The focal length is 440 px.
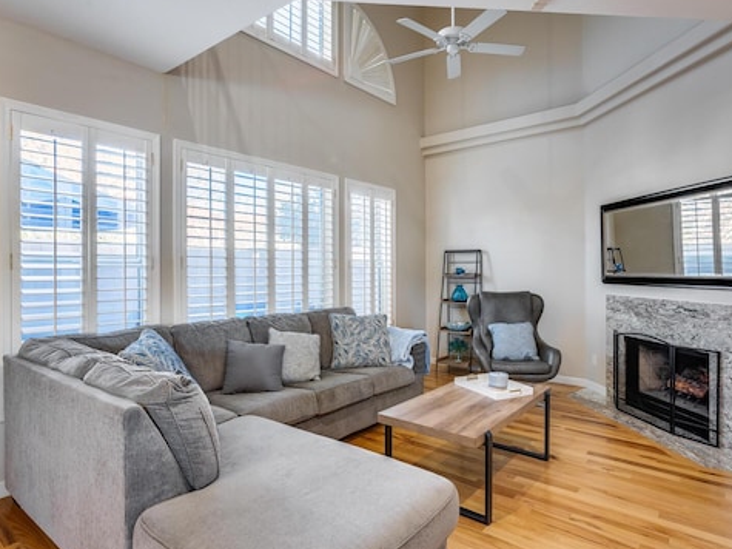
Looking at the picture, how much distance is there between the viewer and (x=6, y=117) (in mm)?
2596

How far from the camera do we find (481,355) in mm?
4537

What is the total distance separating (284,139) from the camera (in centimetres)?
430

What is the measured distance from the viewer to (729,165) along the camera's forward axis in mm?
3242

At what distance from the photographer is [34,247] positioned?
106 inches

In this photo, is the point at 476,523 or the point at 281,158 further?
the point at 281,158

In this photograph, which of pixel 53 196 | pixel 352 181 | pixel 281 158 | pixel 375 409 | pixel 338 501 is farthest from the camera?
pixel 352 181

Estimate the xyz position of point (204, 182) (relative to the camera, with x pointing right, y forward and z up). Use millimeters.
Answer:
(-1339, 3607, 758)

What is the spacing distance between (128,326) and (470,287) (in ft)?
13.9

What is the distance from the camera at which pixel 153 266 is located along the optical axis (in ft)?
10.7

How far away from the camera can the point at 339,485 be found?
1.60m

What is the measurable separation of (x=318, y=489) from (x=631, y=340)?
3.68 m

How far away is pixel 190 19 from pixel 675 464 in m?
4.30

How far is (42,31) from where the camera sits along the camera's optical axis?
9.03 ft

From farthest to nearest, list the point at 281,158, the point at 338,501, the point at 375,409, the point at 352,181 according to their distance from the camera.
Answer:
the point at 352,181 → the point at 281,158 → the point at 375,409 → the point at 338,501

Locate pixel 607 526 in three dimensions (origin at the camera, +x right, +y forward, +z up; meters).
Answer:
(1.25, 2.31, -1.30)

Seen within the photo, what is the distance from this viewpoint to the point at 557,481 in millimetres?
2792

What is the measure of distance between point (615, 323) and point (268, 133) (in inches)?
149

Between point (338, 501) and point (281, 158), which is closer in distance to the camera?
point (338, 501)

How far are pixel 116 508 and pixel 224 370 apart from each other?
1.68 meters

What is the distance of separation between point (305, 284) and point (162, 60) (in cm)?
229

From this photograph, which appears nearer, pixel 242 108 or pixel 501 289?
pixel 242 108

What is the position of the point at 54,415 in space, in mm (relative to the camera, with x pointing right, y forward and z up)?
(-1362, 1904, -615)
